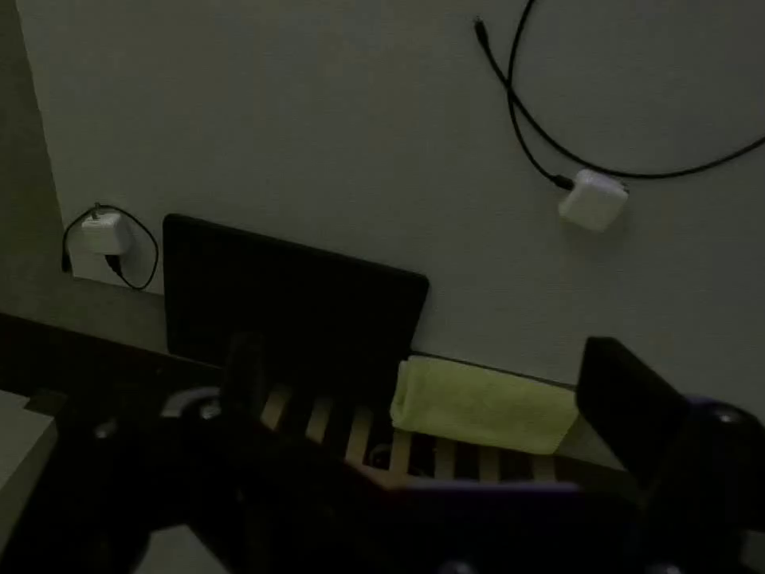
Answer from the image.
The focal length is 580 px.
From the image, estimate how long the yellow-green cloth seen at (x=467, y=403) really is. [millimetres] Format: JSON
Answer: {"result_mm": 215}
